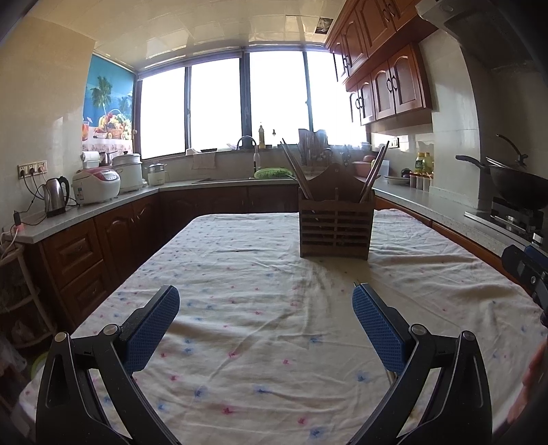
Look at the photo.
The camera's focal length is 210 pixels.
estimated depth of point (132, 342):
6 centimetres
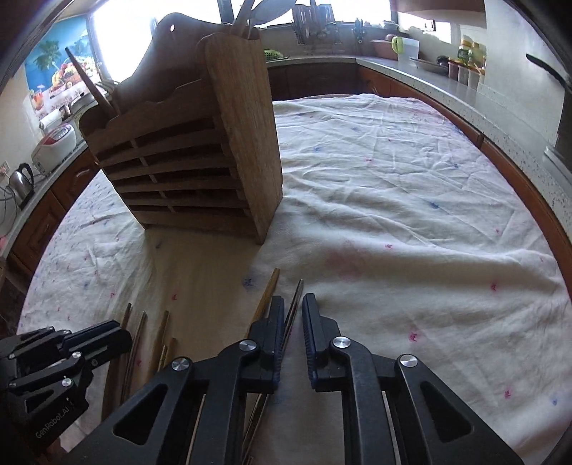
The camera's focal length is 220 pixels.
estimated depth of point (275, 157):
16 centimetres
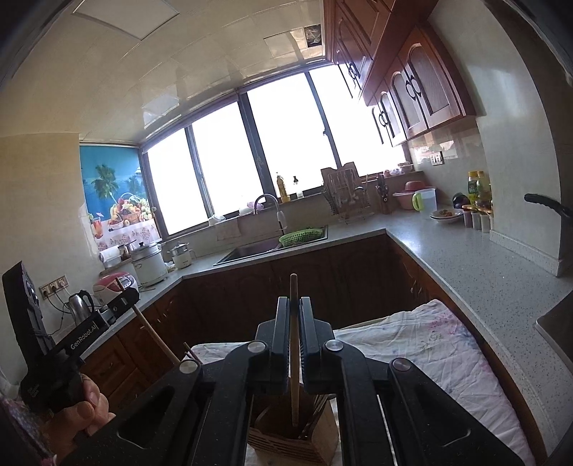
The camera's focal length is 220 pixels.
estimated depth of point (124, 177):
171 centimetres
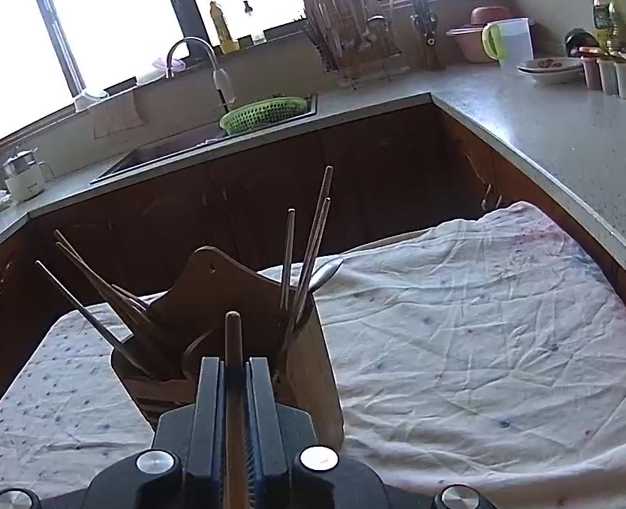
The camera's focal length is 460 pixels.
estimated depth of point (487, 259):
54 centimetres
